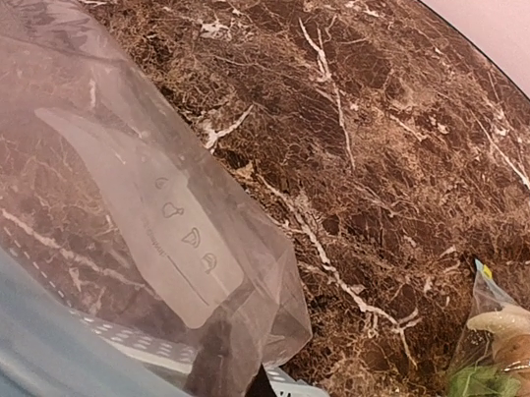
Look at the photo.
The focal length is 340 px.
What is the bag seen at (490,357)'s position relative to the fingertips, in the tool frame? Roughly is fine.
0.22 m right, 0.14 m down, 0.04 m forward

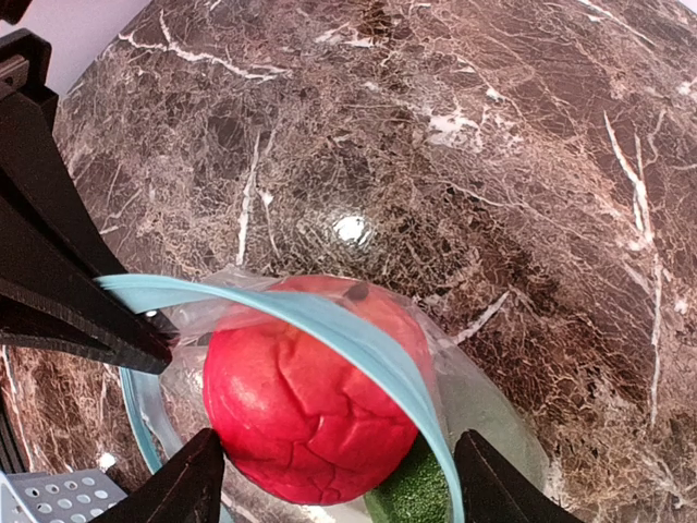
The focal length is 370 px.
What is the green fruit seen at (412,496)'s position relative to the fingertips, in the tool frame? Roughly is fine.
0.02 m right, 0.02 m down, 0.01 m back

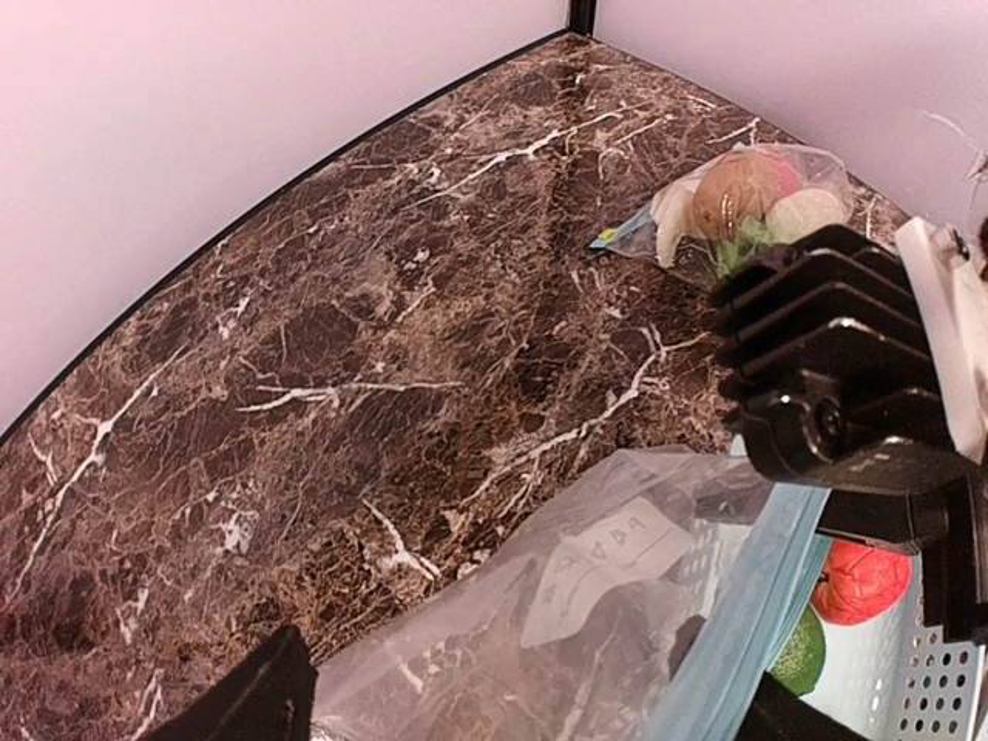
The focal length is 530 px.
What is the green fruit seen at (797,670)'s position relative to the fingertips, in the tool frame? Roughly is fine.
0.17 m right, 0.15 m down, 0.07 m forward

